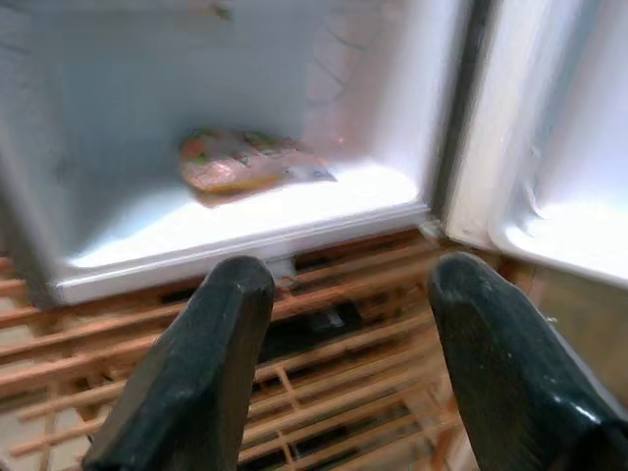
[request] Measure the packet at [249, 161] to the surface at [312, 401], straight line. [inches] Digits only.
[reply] 12.9
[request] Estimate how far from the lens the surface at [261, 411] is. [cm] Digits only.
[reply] 48.9
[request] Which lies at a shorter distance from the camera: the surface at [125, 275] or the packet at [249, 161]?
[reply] surface at [125, 275]
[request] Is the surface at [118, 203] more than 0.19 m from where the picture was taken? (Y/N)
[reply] Y.
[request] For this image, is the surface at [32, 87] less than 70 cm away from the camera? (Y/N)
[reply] Y.
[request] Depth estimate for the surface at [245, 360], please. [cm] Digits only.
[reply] 7.6
